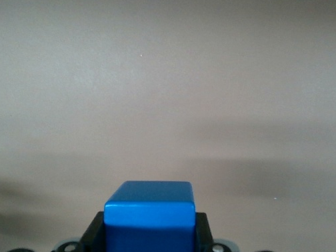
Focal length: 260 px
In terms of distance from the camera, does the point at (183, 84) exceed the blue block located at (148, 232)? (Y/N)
Y
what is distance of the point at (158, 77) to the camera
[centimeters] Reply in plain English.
Judging by eye, the point at (158, 77) is 37.8 cm from the camera.
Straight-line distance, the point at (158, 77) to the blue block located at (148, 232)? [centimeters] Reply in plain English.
Going straight from the point at (158, 77) to the blue block located at (148, 232) covers 27.4 cm.
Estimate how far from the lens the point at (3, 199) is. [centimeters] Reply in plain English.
The point at (3, 199) has a depth from the camera of 42.7 cm.
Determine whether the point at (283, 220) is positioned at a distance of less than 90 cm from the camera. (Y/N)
Y
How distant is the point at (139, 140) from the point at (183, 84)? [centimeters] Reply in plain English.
Going straight from the point at (183, 84) to the point at (139, 140) covers 10.6 cm.
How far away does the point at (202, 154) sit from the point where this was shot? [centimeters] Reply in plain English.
The scene depth at the point at (202, 154) is 38.6 cm.
